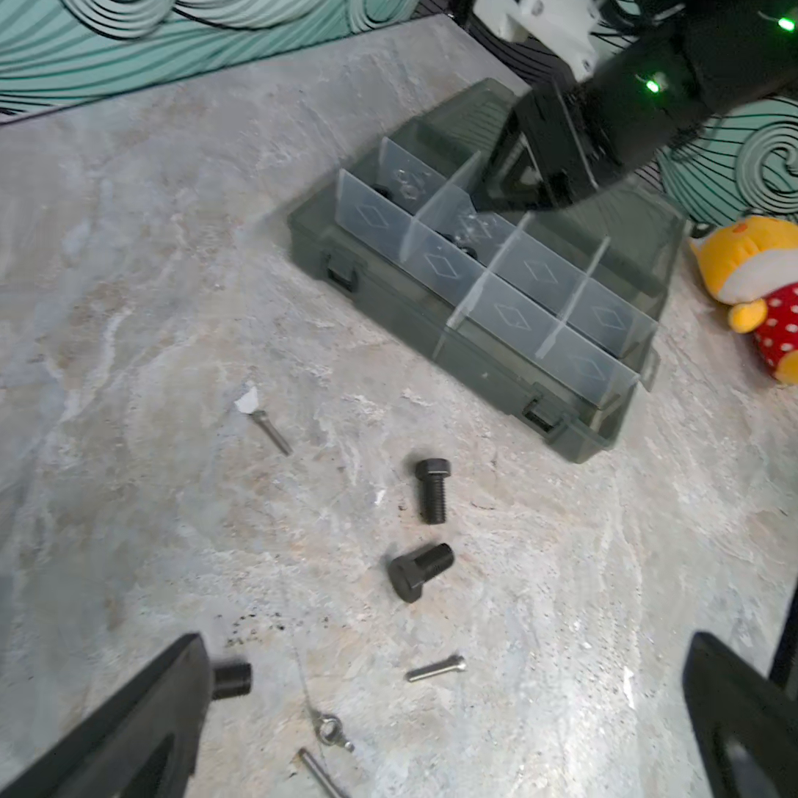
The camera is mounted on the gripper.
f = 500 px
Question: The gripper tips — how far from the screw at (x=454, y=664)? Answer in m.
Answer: Distance is 0.241 m.

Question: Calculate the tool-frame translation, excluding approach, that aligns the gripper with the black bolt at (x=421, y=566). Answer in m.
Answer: It's 0.017 m to the left and 0.159 m down in the gripper's frame.

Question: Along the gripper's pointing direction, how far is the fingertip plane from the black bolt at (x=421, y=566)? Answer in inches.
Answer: It's 6.5 in.

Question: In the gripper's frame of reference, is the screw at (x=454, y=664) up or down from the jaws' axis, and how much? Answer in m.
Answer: The up/down move of the end effector in its own frame that lines it up with the screw at (x=454, y=664) is 0.201 m down.

